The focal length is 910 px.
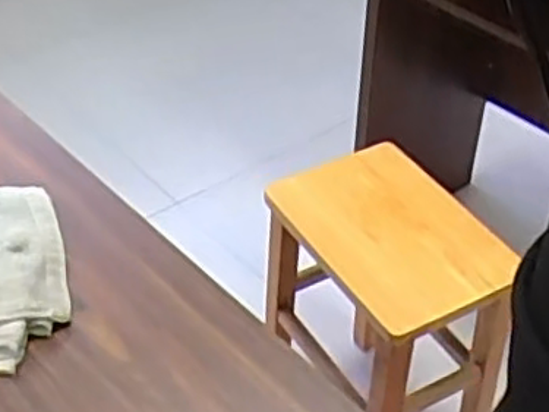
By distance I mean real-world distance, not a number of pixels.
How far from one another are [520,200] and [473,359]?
83.1cm

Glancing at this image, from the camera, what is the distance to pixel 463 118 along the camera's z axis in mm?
1876

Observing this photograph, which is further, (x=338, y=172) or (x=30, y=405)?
(x=338, y=172)

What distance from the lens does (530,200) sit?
80.79 inches

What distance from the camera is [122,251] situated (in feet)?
2.541

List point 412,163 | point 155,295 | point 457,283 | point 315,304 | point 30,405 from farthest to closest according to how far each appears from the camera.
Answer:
point 315,304 → point 412,163 → point 457,283 → point 155,295 → point 30,405

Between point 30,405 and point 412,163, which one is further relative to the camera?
point 412,163

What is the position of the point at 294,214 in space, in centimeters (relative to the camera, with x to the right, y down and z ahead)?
(2.9, 1.2, 127.3)

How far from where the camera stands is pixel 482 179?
6.632 ft

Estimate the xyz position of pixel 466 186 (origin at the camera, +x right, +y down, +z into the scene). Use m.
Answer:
(0.428, -0.042, 2.028)

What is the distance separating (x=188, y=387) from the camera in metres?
0.672

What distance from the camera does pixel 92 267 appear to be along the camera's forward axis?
0.761 m

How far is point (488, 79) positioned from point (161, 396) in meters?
1.340

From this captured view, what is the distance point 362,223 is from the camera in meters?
1.257

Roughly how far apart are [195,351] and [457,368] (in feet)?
2.442

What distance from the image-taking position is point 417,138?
1.851 m

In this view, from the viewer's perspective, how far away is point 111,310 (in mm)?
730

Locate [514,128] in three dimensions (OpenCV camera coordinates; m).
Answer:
(0.518, -0.167, 1.964)

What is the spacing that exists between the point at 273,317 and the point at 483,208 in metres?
0.813

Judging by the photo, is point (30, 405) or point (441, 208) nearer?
point (30, 405)

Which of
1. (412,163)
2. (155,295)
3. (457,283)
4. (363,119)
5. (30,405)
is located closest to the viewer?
(30,405)

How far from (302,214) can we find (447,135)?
0.726m

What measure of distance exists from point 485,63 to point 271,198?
722 mm
